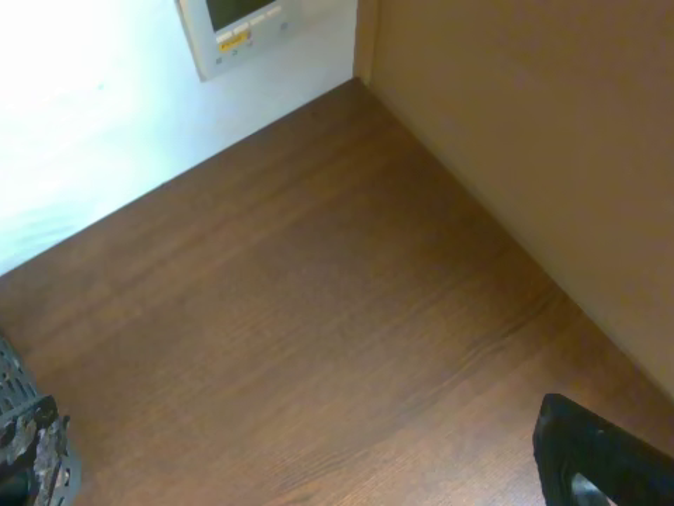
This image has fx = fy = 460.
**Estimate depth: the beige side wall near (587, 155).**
About 43.9 cm

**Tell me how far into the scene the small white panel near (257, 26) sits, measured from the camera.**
About 47.9 cm

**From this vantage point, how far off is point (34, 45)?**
About 36.5 cm

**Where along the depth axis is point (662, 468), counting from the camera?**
About 6.8 cm

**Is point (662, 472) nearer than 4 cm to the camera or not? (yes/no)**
No

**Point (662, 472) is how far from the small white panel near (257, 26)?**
About 51.1 cm

